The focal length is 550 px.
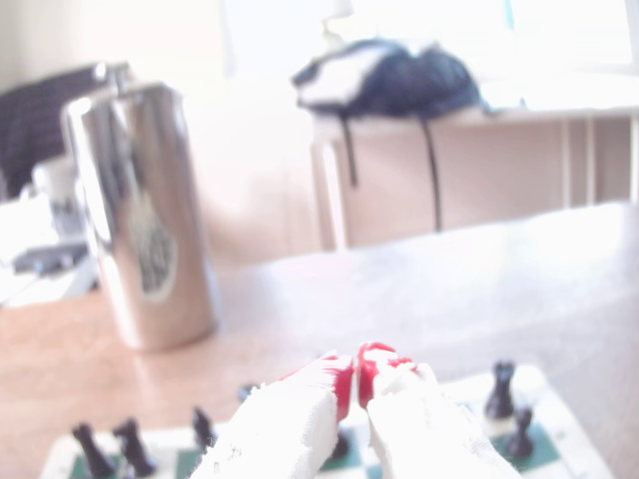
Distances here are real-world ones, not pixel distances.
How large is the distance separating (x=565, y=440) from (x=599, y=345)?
0.377 feet

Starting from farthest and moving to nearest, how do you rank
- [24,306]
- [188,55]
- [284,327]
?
[188,55] > [24,306] > [284,327]

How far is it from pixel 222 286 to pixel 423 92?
2.428 feet

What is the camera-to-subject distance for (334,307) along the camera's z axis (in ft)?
1.544

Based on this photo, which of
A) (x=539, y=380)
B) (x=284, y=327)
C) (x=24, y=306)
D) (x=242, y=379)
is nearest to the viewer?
(x=539, y=380)

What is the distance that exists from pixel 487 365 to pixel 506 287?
12.4 cm

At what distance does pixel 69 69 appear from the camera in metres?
1.293

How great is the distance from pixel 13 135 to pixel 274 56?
772 mm

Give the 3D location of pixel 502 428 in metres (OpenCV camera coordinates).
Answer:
(0.109, 0.111, 0.290)

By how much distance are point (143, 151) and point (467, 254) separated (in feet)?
1.087

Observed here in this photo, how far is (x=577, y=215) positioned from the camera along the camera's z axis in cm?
60.6

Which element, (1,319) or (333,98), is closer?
(1,319)

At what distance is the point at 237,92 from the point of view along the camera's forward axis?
1.398 metres

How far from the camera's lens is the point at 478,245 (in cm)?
56.0

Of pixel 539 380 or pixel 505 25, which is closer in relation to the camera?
pixel 539 380

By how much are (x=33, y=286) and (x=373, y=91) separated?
2.536 ft

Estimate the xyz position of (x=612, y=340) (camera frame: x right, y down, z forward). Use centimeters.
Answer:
(22.5, 7.6, 35.6)

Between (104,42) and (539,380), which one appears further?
(104,42)

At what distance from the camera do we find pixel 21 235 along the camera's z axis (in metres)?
0.827

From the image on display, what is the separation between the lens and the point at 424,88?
1104mm

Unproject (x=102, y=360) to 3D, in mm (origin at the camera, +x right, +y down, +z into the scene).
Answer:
(-183, 102, 422)

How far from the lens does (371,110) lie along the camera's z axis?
112.4cm

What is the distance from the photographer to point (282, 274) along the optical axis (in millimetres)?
549
